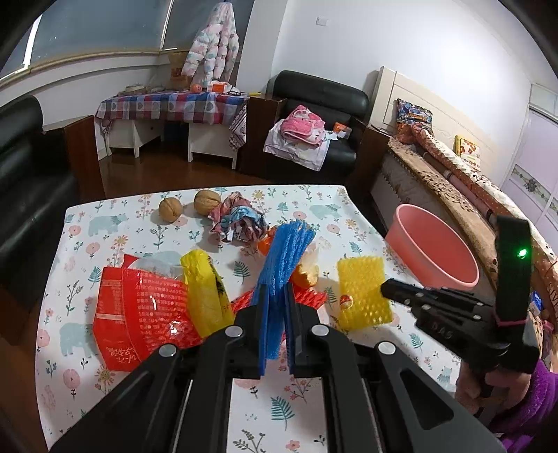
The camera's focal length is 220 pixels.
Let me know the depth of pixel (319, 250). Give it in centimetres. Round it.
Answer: 29 centimetres
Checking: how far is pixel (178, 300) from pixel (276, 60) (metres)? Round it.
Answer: 2.04 metres
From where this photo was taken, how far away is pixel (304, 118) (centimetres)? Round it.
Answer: 130 centimetres
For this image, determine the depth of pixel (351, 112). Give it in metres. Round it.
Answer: 1.48 metres
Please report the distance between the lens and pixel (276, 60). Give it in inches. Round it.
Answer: 56 inches
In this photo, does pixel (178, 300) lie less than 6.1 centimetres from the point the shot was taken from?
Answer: No
